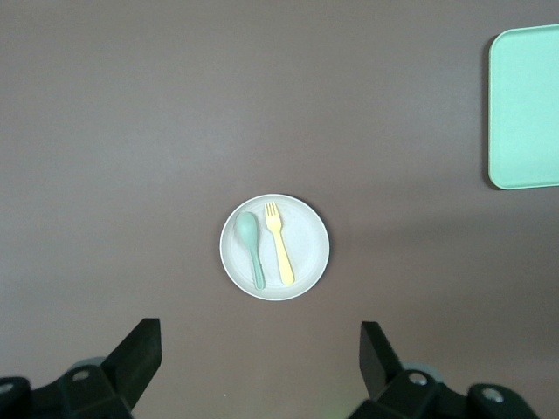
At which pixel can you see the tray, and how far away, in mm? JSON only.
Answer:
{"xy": [526, 105], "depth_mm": 576}

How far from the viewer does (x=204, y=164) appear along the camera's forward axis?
62.1 cm

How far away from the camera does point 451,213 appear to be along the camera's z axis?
61.4cm

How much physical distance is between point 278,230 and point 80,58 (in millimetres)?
470

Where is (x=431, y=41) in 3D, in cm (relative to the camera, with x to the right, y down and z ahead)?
(25.5, -29.3, 57.1)

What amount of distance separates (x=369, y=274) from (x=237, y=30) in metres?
0.499

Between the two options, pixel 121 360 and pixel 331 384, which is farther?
pixel 331 384

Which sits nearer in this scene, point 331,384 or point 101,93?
point 101,93

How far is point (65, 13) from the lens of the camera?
589 millimetres

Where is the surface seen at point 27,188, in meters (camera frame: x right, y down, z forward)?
(-0.487, -0.048, 0.641)

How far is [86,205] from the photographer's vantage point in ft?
2.105

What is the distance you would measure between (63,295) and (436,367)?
2.474 ft

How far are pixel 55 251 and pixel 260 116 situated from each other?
479 millimetres

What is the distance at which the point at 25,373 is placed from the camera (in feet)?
2.302

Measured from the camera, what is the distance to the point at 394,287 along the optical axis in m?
0.640

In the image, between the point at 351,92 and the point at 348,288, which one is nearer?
the point at 351,92

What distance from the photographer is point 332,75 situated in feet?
1.924

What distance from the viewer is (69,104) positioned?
61.3cm

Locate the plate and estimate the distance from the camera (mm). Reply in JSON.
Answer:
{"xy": [310, 251], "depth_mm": 635}
